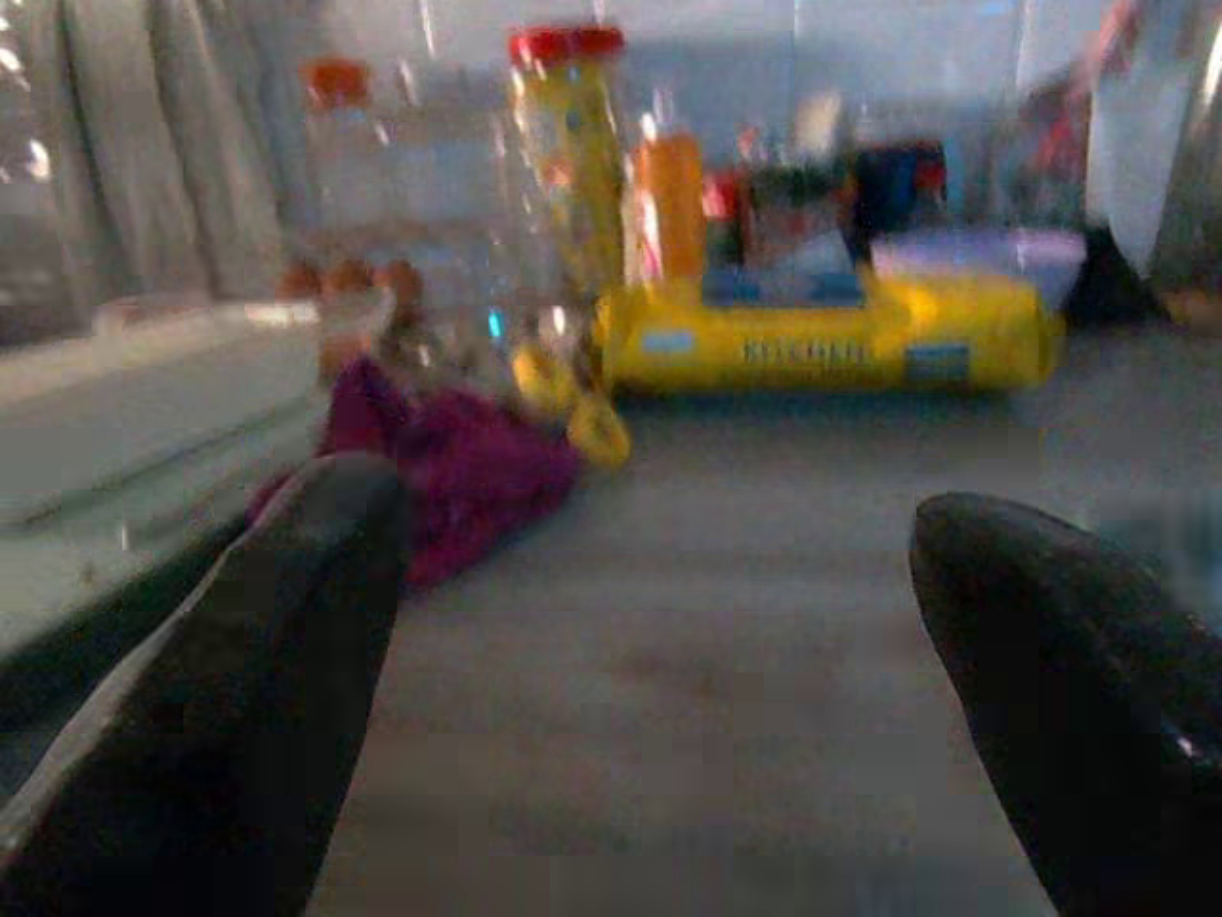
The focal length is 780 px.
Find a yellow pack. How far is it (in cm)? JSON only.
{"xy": [919, 333], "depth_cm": 38.9}
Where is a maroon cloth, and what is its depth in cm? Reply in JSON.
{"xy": [485, 476], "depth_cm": 29.7}
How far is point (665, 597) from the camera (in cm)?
26.6
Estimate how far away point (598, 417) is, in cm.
37.6
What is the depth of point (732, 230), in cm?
59.5
